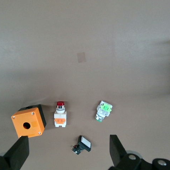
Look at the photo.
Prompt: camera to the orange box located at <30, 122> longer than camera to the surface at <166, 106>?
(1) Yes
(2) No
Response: (2)

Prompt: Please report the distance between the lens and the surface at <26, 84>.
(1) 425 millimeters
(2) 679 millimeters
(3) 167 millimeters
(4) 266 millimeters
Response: (1)

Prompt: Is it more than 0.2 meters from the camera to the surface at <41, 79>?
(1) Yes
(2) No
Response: (1)

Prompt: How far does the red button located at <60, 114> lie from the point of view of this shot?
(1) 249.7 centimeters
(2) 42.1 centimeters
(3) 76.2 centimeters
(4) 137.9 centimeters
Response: (2)

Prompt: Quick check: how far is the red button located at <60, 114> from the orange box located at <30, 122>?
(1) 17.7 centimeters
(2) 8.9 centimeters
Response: (2)

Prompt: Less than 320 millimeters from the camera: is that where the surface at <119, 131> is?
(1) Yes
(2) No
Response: (2)

